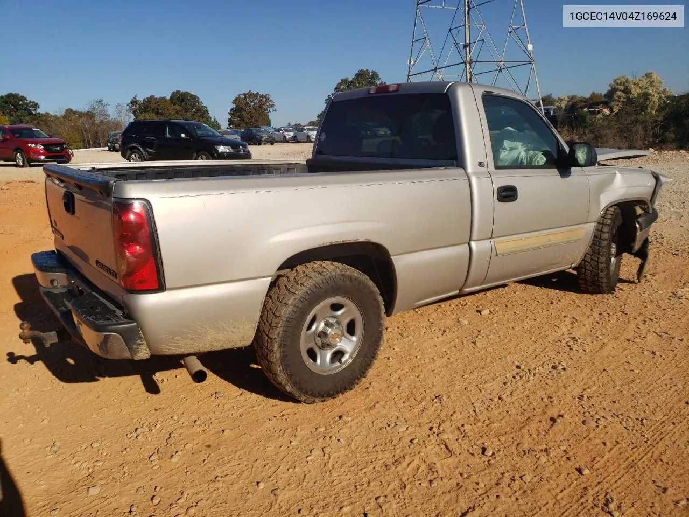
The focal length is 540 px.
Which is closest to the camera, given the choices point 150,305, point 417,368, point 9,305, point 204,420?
point 150,305

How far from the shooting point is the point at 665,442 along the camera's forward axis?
2.89 m

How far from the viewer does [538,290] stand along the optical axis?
5.44 meters

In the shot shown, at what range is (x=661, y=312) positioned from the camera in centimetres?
479

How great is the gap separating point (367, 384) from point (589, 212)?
2.60 m

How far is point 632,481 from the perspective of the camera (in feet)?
8.53

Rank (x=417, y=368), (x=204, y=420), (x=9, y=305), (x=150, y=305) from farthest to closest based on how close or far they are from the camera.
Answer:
1. (x=9, y=305)
2. (x=417, y=368)
3. (x=204, y=420)
4. (x=150, y=305)

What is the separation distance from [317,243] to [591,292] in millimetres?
3439

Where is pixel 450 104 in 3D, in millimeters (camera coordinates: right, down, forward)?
(777, -1133, 3943)

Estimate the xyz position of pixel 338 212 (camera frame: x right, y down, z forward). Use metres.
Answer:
(-0.04, -0.26, 3.10)

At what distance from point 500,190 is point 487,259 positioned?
0.50m

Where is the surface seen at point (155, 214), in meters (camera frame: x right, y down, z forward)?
(-0.89, -0.21, 2.53)

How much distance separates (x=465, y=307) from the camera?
16.3 feet

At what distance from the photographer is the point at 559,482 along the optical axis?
2.60 meters

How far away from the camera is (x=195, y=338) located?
2770 mm

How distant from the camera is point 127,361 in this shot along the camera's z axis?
3938 mm

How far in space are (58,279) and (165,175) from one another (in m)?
1.38

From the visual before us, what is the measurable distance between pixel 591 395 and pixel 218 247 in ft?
8.09

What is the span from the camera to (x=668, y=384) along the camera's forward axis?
351cm

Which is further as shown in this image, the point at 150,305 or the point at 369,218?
the point at 369,218

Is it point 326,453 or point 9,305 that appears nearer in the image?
point 326,453

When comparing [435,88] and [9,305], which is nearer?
[435,88]

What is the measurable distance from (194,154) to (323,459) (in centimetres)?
1652
